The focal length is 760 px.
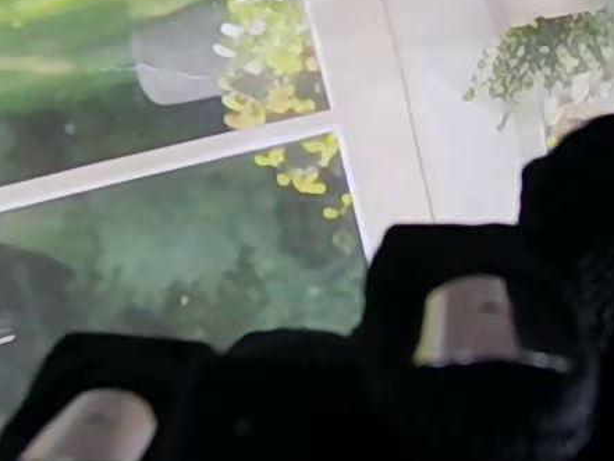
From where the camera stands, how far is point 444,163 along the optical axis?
44.9 centimetres

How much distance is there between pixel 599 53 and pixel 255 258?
0.256m

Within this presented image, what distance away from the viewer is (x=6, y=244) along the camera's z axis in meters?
0.395

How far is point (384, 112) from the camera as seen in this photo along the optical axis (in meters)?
0.436

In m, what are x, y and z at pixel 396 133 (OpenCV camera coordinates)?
(0.053, -0.057, 0.439)

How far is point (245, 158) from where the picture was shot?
41.9 cm

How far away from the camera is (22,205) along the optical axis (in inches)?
15.57

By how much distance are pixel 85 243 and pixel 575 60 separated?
0.313 m

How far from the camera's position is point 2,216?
0.394 meters

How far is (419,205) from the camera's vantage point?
0.446 meters

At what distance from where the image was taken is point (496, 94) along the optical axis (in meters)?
0.455

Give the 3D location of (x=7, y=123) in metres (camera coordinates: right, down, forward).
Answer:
(-0.148, -0.055, 0.392)

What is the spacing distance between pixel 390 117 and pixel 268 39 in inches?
3.26

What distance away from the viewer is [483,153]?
0.456m

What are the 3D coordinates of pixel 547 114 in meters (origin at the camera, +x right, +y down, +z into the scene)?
(0.153, -0.073, 0.467)
